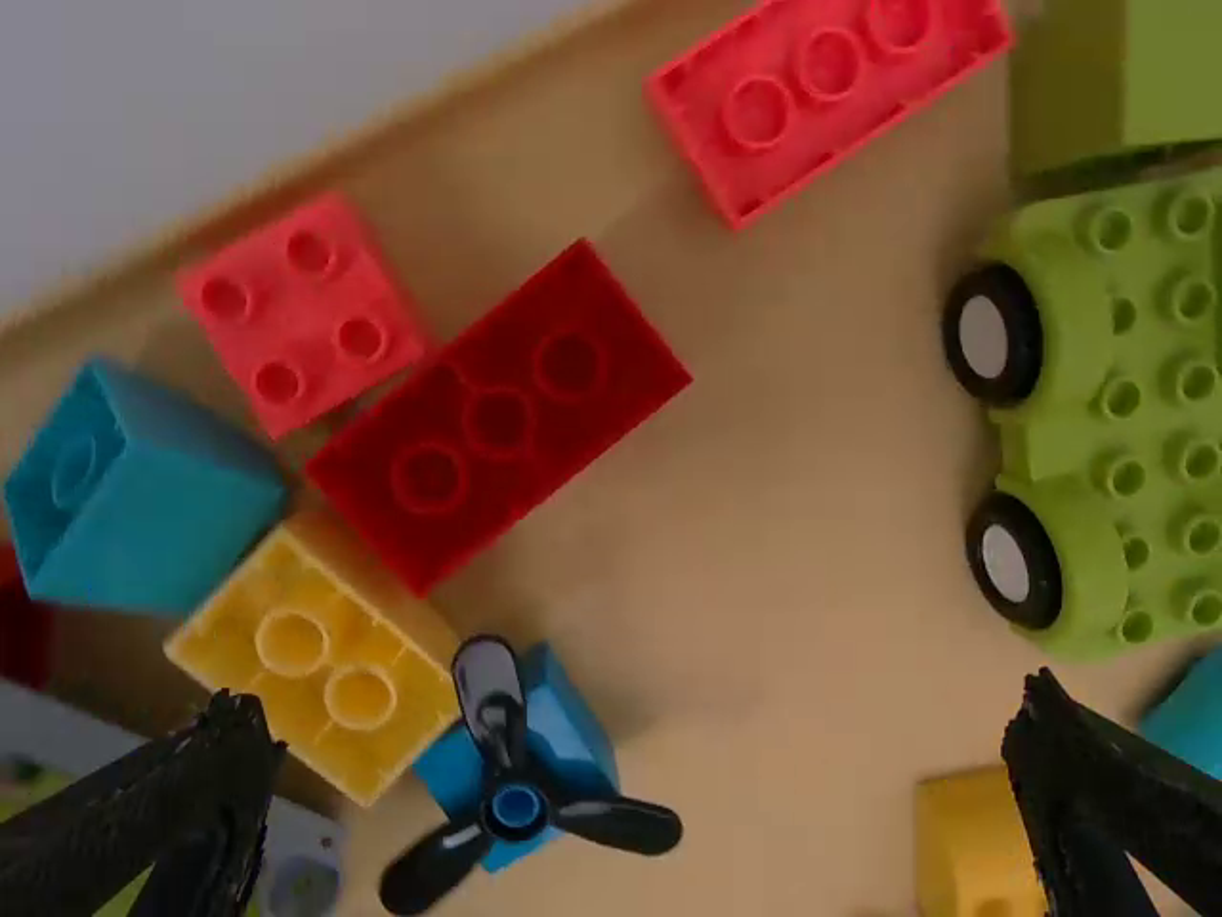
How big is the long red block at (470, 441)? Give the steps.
Actual size ~ 6.6 cm
Edges: (361, 530), (637, 309)
Size in the image = sqrt((637 - 361)**2 + (530 - 309)**2) = 354 px
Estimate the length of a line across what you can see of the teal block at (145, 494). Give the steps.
Actual size ~ 4.1 cm
Edges: (74, 603), (203, 409)
Size in the image = sqrt((203 - 74)**2 + (603 - 409)**2) = 233 px
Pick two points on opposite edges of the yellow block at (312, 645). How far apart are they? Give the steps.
Actual size ~ 4.9 cm
Edges: (235, 571), (422, 749)
Size in the image = sqrt((422 - 235)**2 + (749 - 571)**2) = 258 px
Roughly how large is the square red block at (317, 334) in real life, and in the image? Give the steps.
Actual size ~ 3.3 cm
Edges: (256, 231), (354, 396)
Size in the image = sqrt((354 - 256)**2 + (396 - 231)**2) = 192 px
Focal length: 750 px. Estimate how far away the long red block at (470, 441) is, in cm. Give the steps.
Depth = focal length * actual size / size in the image = 750 * 6.6 / 354 = 14.0 cm
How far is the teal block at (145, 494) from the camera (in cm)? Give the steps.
Depth = focal length * actual size / size in the image = 750 * 4.1 / 233 = 13.2 cm
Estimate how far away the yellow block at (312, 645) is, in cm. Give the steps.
Depth = focal length * actual size / size in the image = 750 * 4.9 / 258 = 14.2 cm
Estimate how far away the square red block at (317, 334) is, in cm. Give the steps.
Depth = focal length * actual size / size in the image = 750 * 3.3 / 192 = 12.9 cm
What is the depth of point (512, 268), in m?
0.153
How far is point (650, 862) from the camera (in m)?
0.181
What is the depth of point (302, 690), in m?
0.147
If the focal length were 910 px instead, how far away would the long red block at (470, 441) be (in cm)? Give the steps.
Depth = focal length * actual size / size in the image = 910 * 6.6 / 354 = 17.0 cm
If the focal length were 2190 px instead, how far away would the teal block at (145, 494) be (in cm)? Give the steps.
Depth = focal length * actual size / size in the image = 2190 * 4.1 / 233 = 38.5 cm
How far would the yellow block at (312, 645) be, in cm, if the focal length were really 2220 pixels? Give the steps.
Depth = focal length * actual size / size in the image = 2220 * 4.9 / 258 = 42.2 cm
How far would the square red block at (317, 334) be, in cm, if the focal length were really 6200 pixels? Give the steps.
Depth = focal length * actual size / size in the image = 6200 * 3.3 / 192 = 106.6 cm
